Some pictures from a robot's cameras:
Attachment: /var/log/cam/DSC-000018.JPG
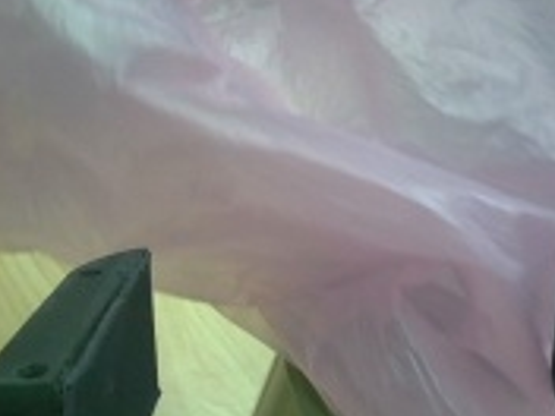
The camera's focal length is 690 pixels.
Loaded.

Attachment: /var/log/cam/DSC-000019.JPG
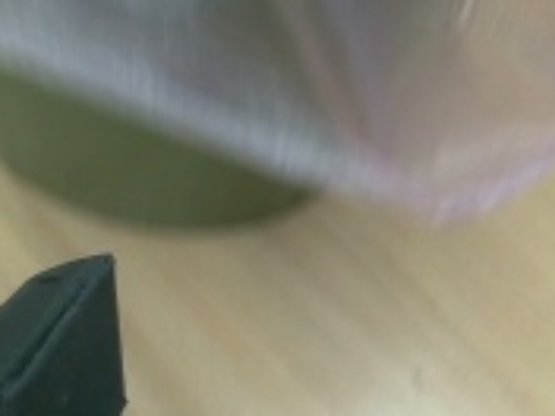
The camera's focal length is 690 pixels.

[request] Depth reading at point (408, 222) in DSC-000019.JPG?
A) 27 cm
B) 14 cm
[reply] A
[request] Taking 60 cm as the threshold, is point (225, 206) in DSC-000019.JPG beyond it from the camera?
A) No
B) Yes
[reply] A
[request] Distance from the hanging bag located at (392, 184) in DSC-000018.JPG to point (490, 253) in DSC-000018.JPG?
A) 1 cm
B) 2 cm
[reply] B
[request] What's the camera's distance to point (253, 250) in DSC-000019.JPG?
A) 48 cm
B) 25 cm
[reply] B
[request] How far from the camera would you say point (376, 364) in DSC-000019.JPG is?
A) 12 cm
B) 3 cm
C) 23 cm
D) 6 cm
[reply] C
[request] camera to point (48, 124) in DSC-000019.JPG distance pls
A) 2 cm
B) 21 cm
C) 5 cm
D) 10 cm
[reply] B
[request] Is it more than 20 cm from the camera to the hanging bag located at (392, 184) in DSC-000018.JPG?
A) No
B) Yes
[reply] A
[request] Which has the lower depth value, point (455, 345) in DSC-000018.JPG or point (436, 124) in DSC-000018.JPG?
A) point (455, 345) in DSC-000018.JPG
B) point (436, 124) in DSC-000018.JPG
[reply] A
